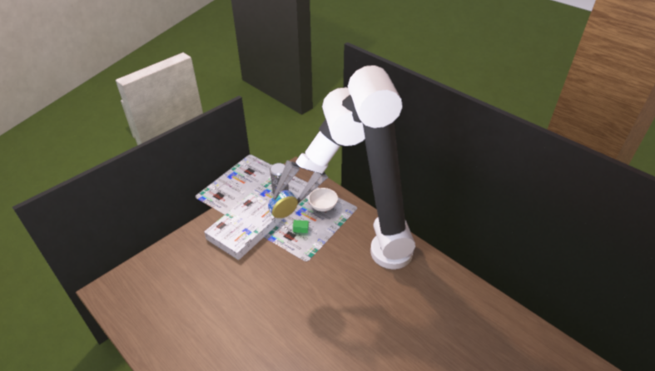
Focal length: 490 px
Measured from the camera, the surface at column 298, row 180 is 1.9 meters away.
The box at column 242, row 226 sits 1.7 meters from the camera.
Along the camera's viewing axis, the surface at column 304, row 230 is 1.7 meters out.
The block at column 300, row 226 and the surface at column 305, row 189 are 0.3 meters apart.
